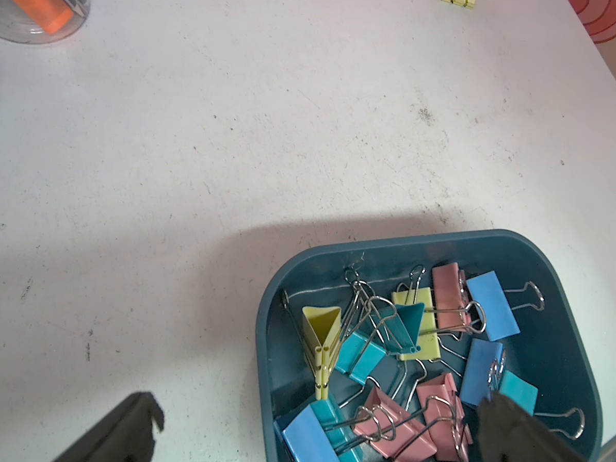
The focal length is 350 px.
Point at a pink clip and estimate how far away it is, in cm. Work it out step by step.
Position in the image: (421, 448)
Edges: (378, 451), (409, 414)
Apparent span = sqrt((409 - 378)^2 + (451 - 414)^2) = 48 px
True span ≈ 3.6 cm
Distance from the camera = focal length * true span / apparent span = 350 * 3.6 / 48 = 26.2 cm
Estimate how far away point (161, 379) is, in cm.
22.8
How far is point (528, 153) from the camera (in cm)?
41.5
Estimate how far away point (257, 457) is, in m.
0.231
